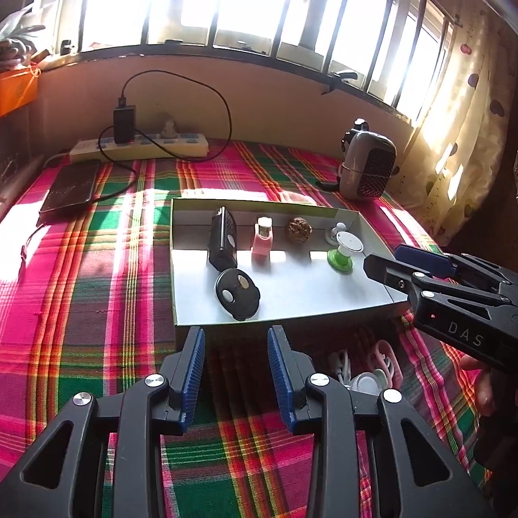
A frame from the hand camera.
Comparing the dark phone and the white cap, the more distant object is the dark phone.
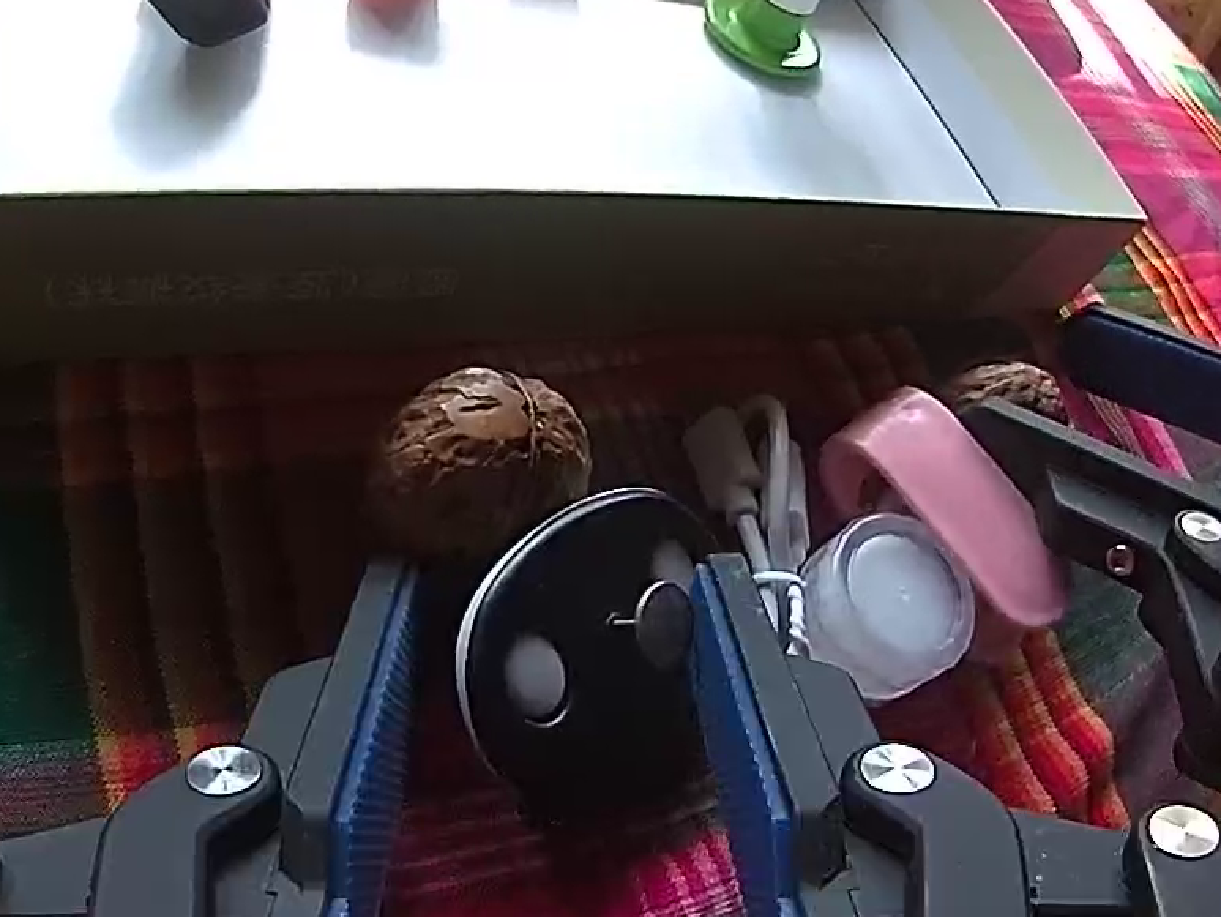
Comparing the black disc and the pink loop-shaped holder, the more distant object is the pink loop-shaped holder.
